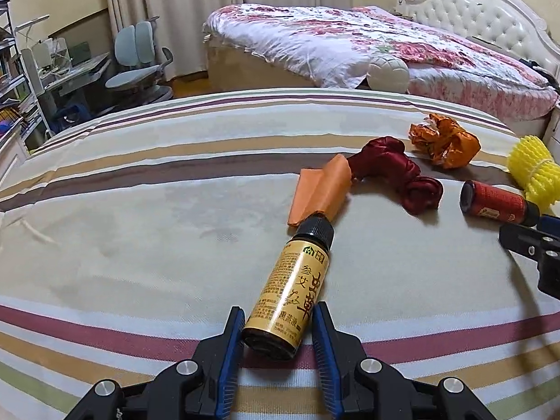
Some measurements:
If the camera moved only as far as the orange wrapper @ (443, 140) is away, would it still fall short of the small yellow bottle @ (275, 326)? no
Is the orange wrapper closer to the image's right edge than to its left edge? yes
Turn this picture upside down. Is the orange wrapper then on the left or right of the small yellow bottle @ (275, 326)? left
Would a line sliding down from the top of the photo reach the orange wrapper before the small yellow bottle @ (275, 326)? yes
